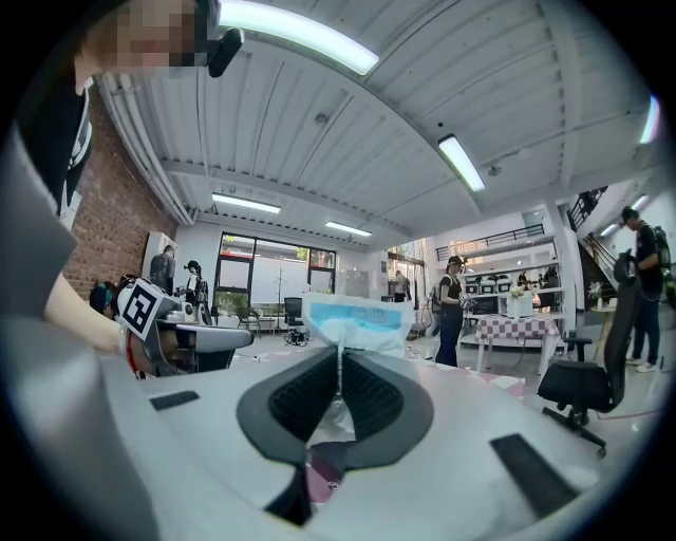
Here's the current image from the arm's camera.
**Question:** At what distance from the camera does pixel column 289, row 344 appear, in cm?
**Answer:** 311.1

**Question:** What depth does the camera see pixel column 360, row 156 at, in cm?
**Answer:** 197.1

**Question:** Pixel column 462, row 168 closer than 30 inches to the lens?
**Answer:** nope

